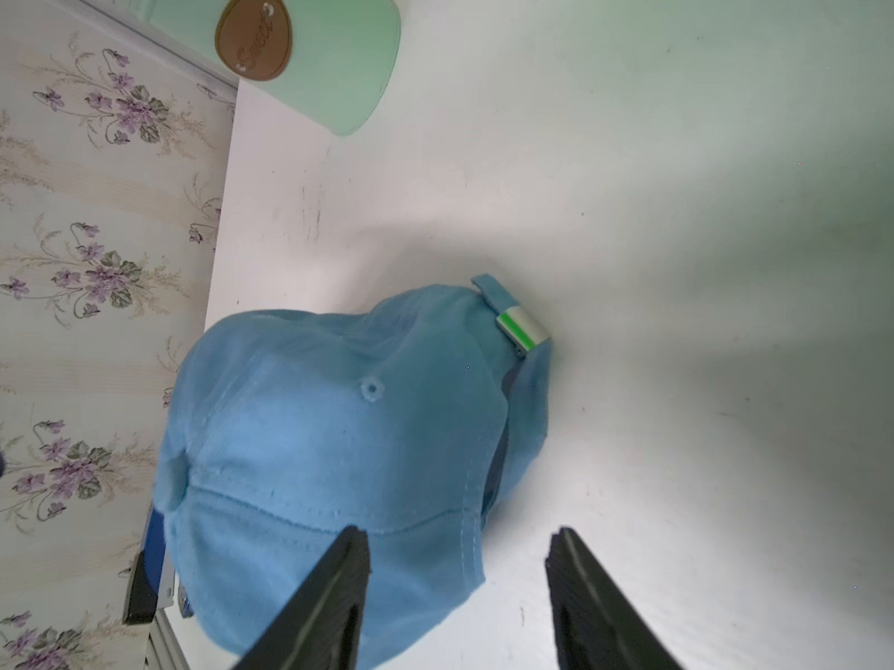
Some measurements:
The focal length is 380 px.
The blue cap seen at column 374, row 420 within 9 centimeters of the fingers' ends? Yes.
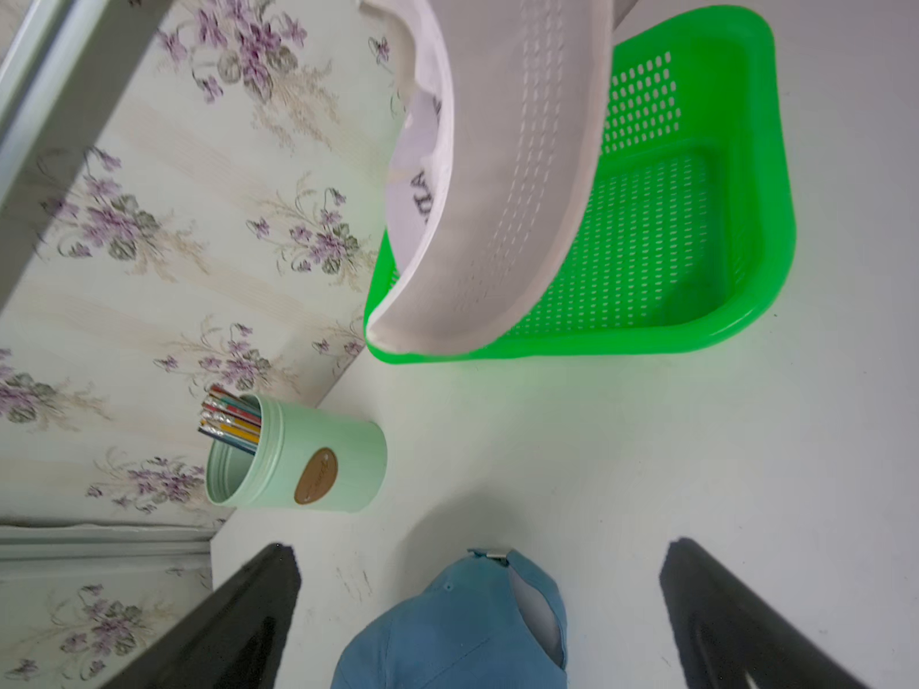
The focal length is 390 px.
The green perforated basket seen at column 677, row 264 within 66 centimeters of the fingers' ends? Yes.
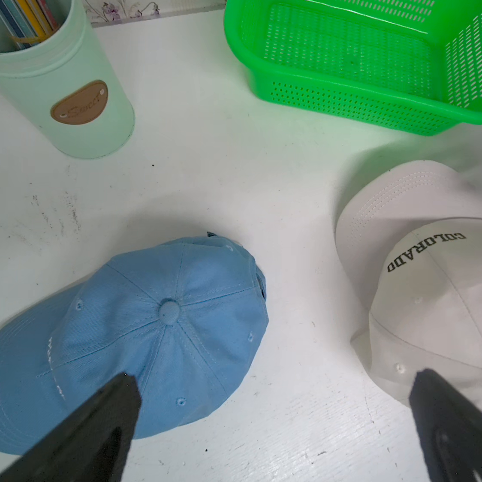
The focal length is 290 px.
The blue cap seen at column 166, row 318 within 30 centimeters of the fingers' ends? Yes.
